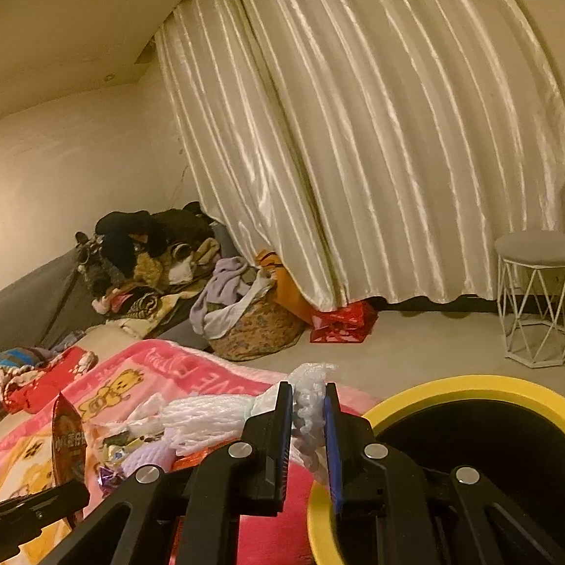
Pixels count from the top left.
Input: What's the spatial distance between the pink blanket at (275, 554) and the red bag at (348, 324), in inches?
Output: About 54.0 in
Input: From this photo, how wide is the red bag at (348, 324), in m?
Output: About 0.184 m
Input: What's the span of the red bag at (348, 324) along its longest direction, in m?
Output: About 0.335 m
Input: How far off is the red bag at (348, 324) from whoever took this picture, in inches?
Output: About 61.0 in
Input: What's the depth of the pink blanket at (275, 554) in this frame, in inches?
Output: About 8.4 in
